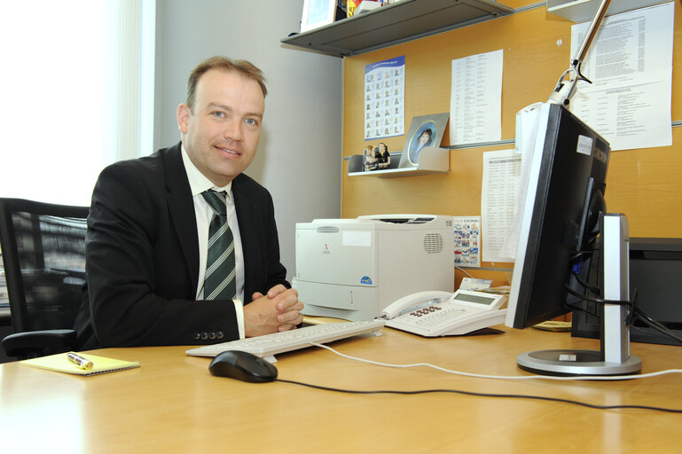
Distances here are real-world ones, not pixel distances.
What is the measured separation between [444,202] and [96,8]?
161 centimetres

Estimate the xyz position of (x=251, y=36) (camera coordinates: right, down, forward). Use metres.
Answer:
(-0.42, -0.89, 2.67)

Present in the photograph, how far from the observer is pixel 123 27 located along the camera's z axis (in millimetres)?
2340

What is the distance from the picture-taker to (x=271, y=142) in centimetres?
275

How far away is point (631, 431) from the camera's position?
75 centimetres

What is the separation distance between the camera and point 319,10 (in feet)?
7.97

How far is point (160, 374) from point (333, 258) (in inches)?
37.6

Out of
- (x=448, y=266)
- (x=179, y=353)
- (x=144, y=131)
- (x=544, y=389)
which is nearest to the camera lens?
(x=544, y=389)

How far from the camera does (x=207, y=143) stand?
174 centimetres

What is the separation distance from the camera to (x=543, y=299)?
3.28 feet

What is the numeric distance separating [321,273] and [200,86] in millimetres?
732

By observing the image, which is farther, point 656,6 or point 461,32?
point 461,32

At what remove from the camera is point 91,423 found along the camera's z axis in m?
0.76

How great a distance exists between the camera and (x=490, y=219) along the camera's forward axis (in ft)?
6.99

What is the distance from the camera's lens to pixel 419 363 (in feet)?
3.53

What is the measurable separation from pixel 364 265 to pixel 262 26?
1.47m

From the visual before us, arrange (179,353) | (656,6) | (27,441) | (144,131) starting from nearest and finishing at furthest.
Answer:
1. (27,441)
2. (179,353)
3. (656,6)
4. (144,131)

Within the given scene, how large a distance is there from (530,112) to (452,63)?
1.03 meters

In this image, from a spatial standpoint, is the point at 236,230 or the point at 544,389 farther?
the point at 236,230

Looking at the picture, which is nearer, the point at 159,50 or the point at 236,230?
the point at 236,230

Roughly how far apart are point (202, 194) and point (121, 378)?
808 mm

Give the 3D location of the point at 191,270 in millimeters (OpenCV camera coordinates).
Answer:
(-416, 122, 1575)

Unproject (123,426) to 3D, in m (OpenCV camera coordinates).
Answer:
(-0.29, 0.26, 0.75)
